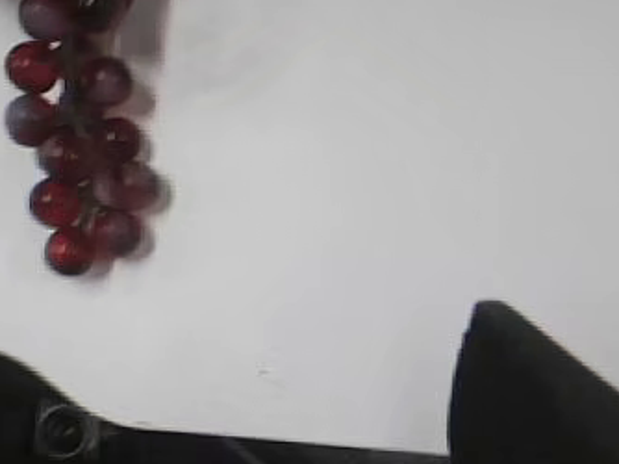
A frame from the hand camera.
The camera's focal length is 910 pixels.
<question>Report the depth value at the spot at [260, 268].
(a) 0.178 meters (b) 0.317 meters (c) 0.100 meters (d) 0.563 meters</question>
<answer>b</answer>
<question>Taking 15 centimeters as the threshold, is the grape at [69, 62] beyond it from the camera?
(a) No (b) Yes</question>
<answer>b</answer>
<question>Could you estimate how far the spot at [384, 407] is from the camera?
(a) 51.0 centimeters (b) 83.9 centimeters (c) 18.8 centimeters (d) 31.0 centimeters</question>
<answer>d</answer>
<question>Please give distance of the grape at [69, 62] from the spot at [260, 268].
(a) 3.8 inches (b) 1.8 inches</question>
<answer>a</answer>
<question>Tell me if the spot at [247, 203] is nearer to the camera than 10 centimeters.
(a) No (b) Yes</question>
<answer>a</answer>
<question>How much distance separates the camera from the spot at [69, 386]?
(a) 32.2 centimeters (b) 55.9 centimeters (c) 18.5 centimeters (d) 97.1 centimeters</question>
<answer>a</answer>
